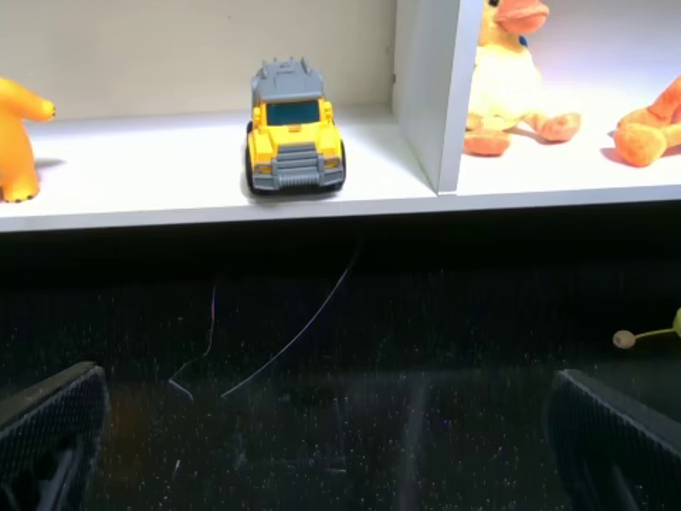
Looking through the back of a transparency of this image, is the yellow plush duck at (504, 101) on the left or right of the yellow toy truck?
left
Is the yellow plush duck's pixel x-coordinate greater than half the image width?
yes
